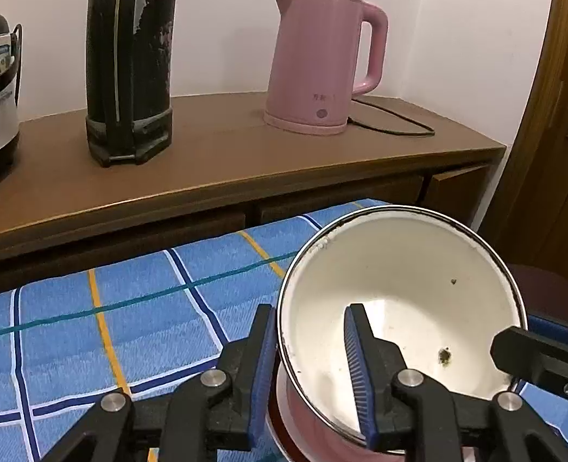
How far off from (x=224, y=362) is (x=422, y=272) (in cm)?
11.0

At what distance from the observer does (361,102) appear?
2.511 feet

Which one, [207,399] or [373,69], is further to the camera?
[373,69]

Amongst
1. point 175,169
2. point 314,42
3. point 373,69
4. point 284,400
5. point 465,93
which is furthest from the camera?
point 465,93

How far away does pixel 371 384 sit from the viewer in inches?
3.04

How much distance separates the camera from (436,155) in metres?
0.539

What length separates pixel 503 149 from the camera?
706 millimetres

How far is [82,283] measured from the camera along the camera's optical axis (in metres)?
0.255

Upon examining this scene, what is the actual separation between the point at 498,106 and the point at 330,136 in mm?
547

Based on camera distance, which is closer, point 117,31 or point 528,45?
point 117,31

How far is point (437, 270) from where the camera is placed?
152 millimetres

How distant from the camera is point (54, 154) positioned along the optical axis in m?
0.361

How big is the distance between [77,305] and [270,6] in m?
0.689

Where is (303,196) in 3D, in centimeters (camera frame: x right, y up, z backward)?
(2.4, 4.3, -41.5)

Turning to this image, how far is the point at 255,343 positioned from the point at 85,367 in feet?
0.566

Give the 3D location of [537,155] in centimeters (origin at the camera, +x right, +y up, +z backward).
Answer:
(65.9, 19.7, -67.0)

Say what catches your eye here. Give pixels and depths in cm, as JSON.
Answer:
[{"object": "white enamel bowl", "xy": [405, 321], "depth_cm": 15.8}, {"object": "blue checked cloth", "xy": [49, 337], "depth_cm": 20.1}]

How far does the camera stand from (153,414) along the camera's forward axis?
2.77 inches
